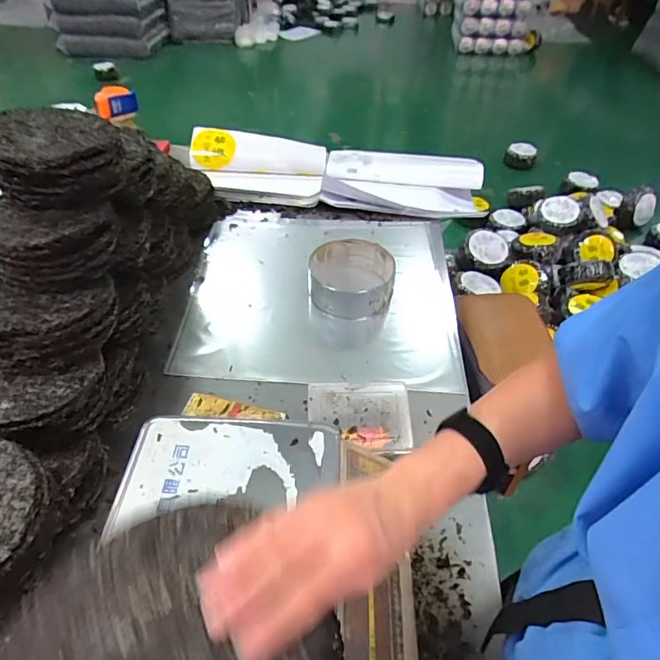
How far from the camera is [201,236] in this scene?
1.320 metres

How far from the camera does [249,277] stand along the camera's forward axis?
122.0 cm

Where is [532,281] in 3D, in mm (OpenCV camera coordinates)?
(859, -204, 1960)

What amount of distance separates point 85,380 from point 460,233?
6.895ft

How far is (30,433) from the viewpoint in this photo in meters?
0.707

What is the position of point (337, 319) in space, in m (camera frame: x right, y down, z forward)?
(0.018, -0.025, 1.105)

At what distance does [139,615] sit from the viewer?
0.309 metres

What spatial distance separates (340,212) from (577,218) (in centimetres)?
161.4

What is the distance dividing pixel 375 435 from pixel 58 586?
533mm

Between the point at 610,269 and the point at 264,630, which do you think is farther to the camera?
the point at 610,269

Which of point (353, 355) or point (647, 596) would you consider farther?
point (353, 355)

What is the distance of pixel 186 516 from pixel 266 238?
1.047 metres

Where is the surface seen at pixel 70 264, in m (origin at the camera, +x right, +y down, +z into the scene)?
(-0.431, -0.108, 0.766)

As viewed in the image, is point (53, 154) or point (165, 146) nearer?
point (53, 154)

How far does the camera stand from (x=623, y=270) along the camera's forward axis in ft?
7.013

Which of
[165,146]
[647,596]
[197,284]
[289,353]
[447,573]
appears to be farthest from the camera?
[165,146]

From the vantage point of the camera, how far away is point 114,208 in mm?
839

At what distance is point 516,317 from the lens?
1.354m

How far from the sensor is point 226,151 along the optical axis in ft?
5.085

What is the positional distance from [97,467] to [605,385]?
768 millimetres

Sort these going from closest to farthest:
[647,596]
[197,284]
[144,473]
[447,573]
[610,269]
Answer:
[647,596]
[144,473]
[447,573]
[197,284]
[610,269]

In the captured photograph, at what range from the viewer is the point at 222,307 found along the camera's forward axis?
3.674 ft

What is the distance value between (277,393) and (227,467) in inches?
17.26
